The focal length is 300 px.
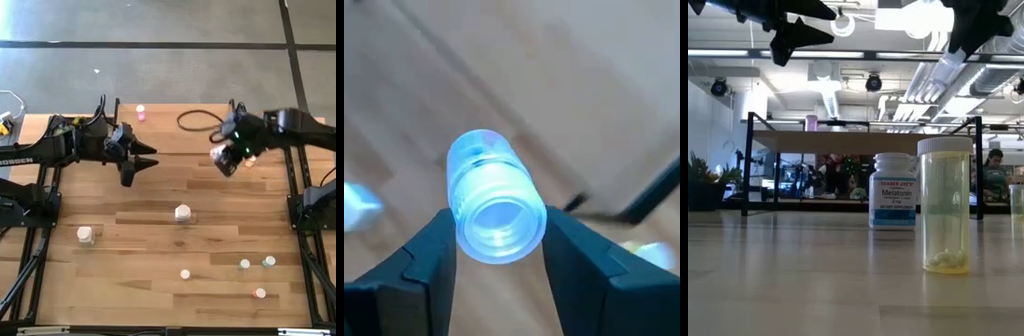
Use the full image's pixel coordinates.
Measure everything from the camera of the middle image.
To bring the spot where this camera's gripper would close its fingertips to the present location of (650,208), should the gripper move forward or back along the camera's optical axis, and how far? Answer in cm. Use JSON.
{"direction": "forward", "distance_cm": 9.0}

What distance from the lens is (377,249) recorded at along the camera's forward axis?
1.142ft

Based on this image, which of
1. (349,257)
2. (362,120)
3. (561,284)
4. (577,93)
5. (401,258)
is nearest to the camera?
(401,258)

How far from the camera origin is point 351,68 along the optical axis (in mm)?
378

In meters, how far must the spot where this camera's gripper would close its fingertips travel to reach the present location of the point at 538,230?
0.02

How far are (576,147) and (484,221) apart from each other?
14.8 centimetres

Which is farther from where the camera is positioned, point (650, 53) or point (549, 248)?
point (650, 53)

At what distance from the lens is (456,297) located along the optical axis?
35.0 centimetres

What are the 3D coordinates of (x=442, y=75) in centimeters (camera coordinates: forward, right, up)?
(38.7, -9.1, 12.1)

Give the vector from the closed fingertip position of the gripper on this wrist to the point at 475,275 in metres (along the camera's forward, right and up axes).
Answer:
(0.246, -0.038, -0.109)

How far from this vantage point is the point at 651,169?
236 millimetres

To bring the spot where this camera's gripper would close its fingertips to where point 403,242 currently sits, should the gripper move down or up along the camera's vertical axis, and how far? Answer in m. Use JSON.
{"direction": "down", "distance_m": 0.072}

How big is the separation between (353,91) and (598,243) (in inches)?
15.39

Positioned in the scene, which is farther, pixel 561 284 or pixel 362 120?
pixel 362 120

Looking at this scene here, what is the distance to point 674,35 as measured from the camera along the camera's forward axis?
0.25 meters

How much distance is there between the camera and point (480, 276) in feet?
1.17

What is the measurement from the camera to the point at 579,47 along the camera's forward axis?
0.24 meters

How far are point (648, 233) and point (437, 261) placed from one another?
36.6cm

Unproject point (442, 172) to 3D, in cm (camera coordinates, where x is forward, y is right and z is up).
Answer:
(36.9, -8.7, -0.5)

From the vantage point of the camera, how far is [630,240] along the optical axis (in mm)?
379

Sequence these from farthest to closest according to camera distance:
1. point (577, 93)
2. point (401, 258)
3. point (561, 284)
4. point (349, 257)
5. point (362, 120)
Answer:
point (362, 120)
point (349, 257)
point (577, 93)
point (561, 284)
point (401, 258)

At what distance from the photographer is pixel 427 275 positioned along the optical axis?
0.196 ft

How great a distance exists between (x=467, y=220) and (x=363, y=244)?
0.31m

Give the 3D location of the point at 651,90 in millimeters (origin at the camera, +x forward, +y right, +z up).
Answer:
(245, 104, 59)

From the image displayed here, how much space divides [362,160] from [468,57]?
190 mm

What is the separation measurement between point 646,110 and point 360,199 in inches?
11.33

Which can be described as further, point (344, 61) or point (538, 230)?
point (344, 61)
